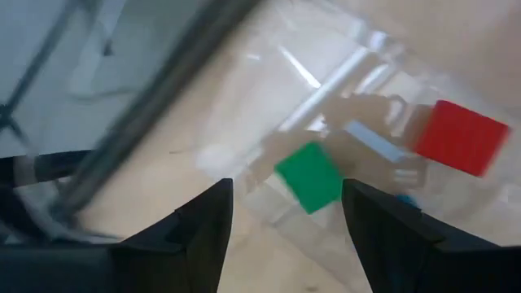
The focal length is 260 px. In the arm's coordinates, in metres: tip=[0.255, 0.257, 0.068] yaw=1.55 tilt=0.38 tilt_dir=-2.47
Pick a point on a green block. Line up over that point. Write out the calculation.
Green block: at (308, 171)
Going straight down, the gripper lands at: (301, 175)
Offset right in the picture: about 0.004 m
Offset up in the picture: about 0.003 m
Picture right, in the arm's axes = (cos(yaw), sin(yaw)) = (cos(1.55), sin(1.55)) = (0.021, 1.000)
Picture up, in the arm's axes = (-sin(yaw), cos(yaw)) = (-1.000, 0.021)
Move = offset right * picture right + offset up * picture up = 0.004 * (0.021, 1.000) + 0.003 * (-1.000, 0.021) = (-0.003, 0.004) m
New position = tip + move = (0.255, 0.257) + (-0.003, 0.004) = (0.252, 0.261) m
Distance to move = sqrt((-0.003)^2 + 0.004^2) = 0.005 m
Lined up already (within 0.02 m)? 0.005 < 0.02, so yes
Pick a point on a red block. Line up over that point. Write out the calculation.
Red block: at (461, 138)
Going straight down, the gripper lands at: (301, 175)
Offset right in the picture: about 0.083 m
Offset up in the picture: about 0.023 m
Picture right, in the arm's axes = (cos(yaw), sin(yaw)) = (cos(1.55), sin(1.55)) = (0.021, 1.000)
Picture up, in the arm's axes = (-sin(yaw), cos(yaw)) = (-1.000, 0.021)
Move = offset right * picture right + offset up * picture up = 0.083 * (0.021, 1.000) + 0.023 * (-1.000, 0.021) = (-0.021, 0.083) m
New position = tip + move = (0.255, 0.257) + (-0.021, 0.083) = (0.234, 0.340) m
Distance to move = sqrt((-0.021)^2 + 0.083^2) = 0.086 m
Lined up already (within 0.02 m)? 0.086 >= 0.02, so no
